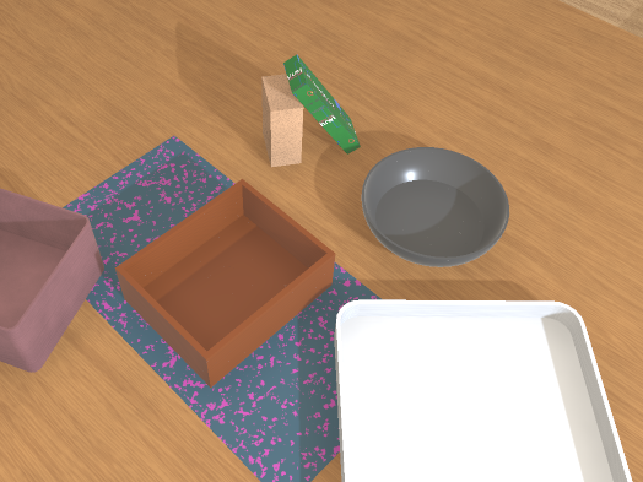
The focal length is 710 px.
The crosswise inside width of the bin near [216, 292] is 11.8cm.
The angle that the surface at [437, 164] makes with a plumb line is 26 deg.
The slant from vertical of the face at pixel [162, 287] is 90 deg.
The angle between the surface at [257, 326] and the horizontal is 89 deg.
